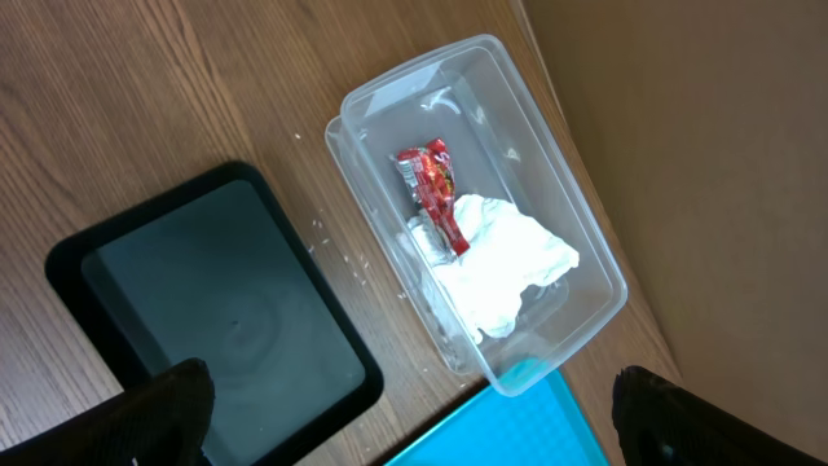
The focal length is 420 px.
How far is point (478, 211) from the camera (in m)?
0.47
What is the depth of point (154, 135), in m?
0.40
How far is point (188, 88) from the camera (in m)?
0.41
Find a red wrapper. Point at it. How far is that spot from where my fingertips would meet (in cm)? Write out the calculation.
Where the fingertips would meet: at (412, 382), depth ≈ 9.5 cm
Red wrapper: at (423, 162), depth ≈ 47.1 cm
Forward = object depth - fingertip depth = 47.1 - 9.5 = 37.6 cm
Right of the fingertips ≈ 0.9 cm
Down from the fingertips ≈ -11.3 cm
Distance = sqrt(forward^2 + right^2 + down^2) = sqrt(37.6^2 + 0.9^2 + (-11.3)^2) = 39.3 cm
